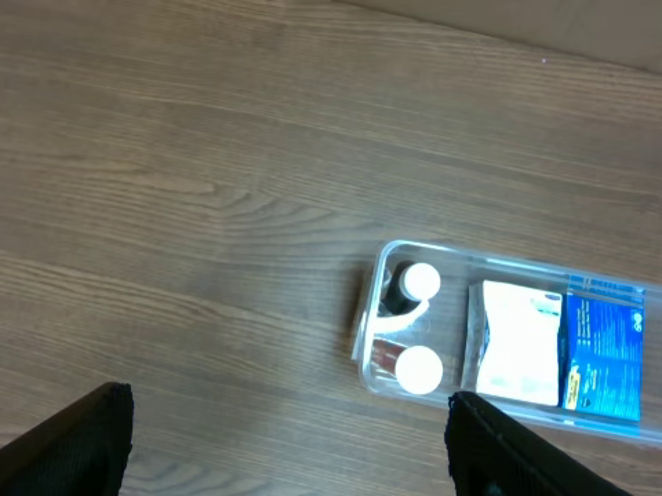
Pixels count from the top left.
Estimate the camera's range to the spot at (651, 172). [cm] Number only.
55.4

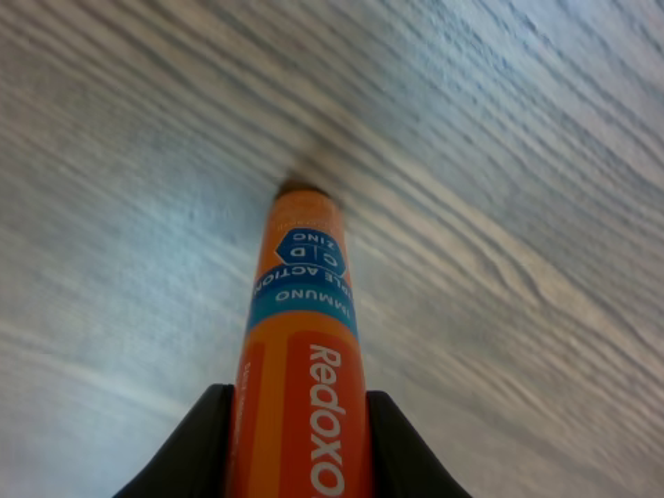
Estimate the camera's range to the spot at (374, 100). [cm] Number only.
14.3

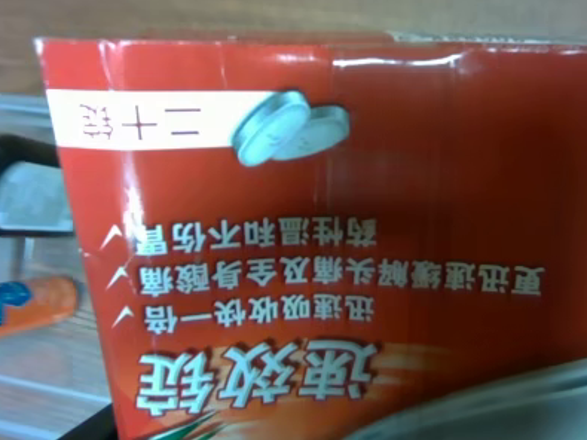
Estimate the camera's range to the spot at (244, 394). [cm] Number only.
6.3

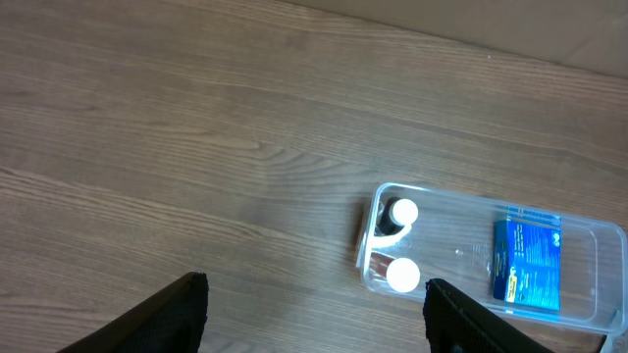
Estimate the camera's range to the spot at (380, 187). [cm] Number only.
38.9

